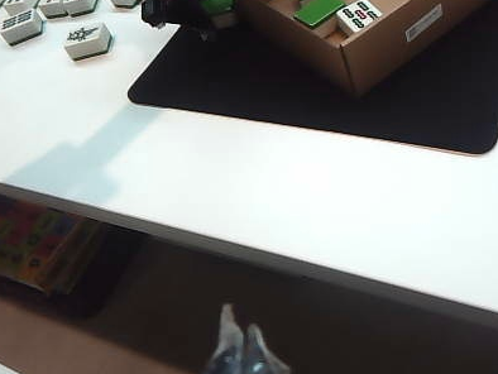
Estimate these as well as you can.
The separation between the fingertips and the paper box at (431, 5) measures 43.2 cm.
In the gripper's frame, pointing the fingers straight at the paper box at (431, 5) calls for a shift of 11.5 cm right and 9.0 cm down.
